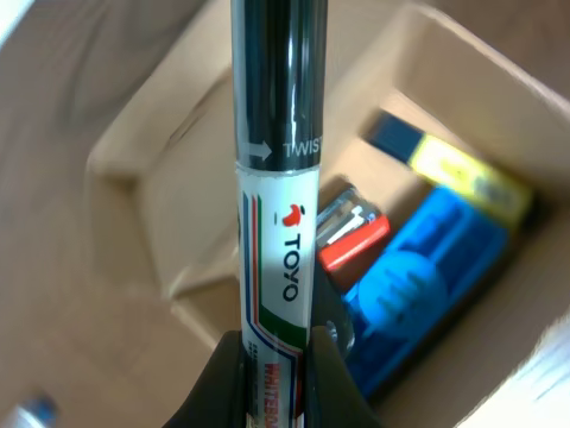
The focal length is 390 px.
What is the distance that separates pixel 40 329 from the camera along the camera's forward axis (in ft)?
1.029

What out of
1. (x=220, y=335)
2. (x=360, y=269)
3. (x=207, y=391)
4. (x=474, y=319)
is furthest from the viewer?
(x=220, y=335)

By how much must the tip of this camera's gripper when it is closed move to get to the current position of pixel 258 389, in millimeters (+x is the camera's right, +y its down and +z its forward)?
(-1, 4, -13)

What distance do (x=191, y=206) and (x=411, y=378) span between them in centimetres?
19.5

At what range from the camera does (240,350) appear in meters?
0.079

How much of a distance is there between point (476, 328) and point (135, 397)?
9.91 inches

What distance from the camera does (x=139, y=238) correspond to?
305 mm

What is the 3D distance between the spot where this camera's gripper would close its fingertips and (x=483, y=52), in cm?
17.1

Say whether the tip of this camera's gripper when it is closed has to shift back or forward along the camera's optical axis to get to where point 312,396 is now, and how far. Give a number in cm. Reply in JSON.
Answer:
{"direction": "back", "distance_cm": 3.1}

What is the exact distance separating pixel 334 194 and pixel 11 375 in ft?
1.019

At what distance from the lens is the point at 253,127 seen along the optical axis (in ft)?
0.200

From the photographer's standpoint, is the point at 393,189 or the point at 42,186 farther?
the point at 42,186

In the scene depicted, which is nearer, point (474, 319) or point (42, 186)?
point (474, 319)

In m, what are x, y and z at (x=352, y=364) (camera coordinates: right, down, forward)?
(0.044, 0.100, 0.257)

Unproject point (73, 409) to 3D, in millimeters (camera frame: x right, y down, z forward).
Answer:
(-174, 160, 305)

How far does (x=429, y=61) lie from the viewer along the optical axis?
0.729 feet

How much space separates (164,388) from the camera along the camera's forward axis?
294mm

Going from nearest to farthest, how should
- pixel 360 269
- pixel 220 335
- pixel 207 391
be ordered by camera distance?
pixel 207 391 → pixel 360 269 → pixel 220 335

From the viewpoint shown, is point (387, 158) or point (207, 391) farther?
point (387, 158)

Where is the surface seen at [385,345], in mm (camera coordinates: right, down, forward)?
(64, 84, 249)

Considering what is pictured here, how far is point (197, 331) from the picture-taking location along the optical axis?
0.963 ft

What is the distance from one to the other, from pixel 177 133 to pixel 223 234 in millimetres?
90

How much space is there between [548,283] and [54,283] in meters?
0.347

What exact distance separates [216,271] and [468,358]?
0.176 meters

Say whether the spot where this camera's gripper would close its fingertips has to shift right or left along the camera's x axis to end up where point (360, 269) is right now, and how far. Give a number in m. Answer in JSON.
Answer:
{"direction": "right", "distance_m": 0.056}

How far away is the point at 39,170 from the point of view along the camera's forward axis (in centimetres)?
32.3

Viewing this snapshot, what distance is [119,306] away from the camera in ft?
0.998
